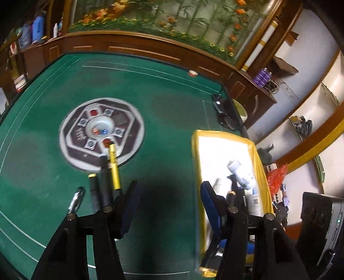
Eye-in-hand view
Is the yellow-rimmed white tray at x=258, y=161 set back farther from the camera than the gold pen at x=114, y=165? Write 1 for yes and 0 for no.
1
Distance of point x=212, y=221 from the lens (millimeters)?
78 mm
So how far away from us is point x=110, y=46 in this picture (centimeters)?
83.2 cm
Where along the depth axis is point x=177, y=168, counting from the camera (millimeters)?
255 mm
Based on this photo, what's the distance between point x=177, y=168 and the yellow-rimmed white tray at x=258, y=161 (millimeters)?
218 mm
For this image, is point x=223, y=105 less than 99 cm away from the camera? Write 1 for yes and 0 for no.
1
